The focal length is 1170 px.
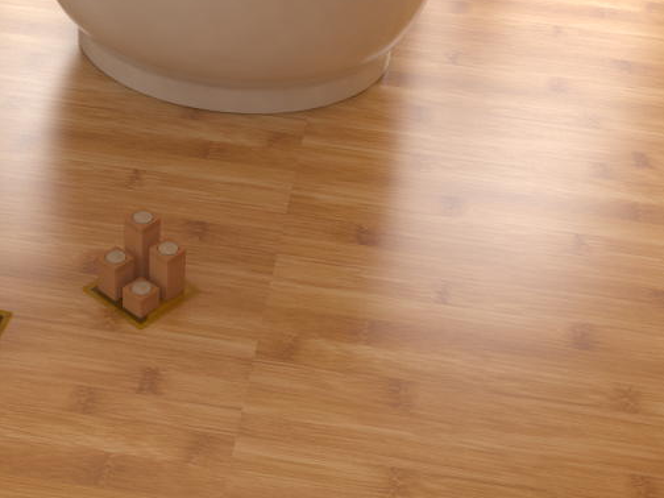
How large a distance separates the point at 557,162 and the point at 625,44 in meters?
0.58

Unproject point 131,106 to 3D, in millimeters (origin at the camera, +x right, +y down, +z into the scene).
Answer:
(-413, -294, 2385)

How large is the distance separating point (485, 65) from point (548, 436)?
113 centimetres

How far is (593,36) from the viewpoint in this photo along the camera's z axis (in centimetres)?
284

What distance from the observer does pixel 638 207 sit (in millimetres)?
2292

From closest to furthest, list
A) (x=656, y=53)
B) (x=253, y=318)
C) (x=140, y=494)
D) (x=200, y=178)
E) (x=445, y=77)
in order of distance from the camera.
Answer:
1. (x=140, y=494)
2. (x=253, y=318)
3. (x=200, y=178)
4. (x=445, y=77)
5. (x=656, y=53)

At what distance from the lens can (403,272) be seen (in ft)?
6.75

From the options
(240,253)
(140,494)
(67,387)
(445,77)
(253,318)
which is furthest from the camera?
(445,77)

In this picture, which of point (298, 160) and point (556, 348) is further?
point (298, 160)

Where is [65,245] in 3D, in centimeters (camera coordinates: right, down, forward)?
(-46, -1, 201)

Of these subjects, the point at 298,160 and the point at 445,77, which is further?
the point at 445,77

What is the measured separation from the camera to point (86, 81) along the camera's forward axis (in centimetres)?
244

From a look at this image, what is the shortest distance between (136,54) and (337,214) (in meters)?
0.51

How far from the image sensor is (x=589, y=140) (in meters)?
2.46

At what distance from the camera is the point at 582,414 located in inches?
72.2

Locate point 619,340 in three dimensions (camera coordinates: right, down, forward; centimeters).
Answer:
(48, 15, 198)

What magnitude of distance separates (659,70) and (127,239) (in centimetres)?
141

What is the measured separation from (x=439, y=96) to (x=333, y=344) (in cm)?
84

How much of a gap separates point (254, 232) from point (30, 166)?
1.50ft

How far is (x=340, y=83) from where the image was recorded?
8.03 ft

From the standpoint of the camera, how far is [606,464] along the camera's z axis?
1.76m

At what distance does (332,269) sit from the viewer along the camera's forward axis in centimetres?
204

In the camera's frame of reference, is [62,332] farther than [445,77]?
No
